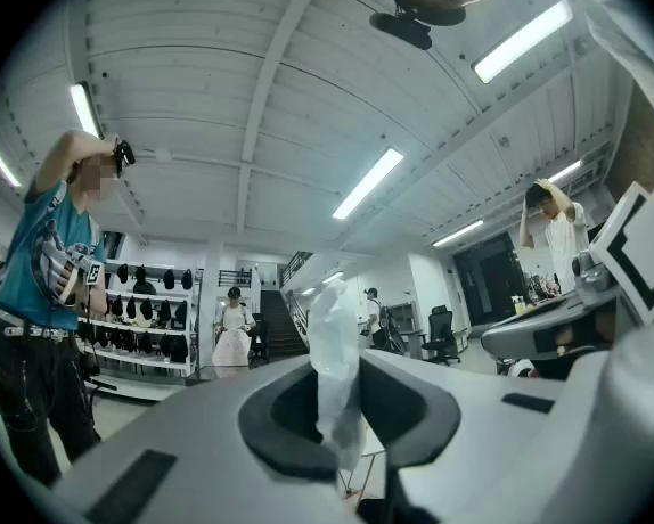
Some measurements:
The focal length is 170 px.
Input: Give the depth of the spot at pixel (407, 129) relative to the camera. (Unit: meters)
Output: about 1.408 meters
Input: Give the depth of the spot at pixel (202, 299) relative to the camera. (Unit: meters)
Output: about 2.260 meters
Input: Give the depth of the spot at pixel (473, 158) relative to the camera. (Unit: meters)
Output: about 1.625 meters
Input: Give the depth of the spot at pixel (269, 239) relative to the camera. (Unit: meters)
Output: about 3.112 meters
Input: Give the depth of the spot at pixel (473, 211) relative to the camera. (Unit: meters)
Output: about 2.662 meters
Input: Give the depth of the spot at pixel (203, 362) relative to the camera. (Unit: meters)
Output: about 1.929 meters
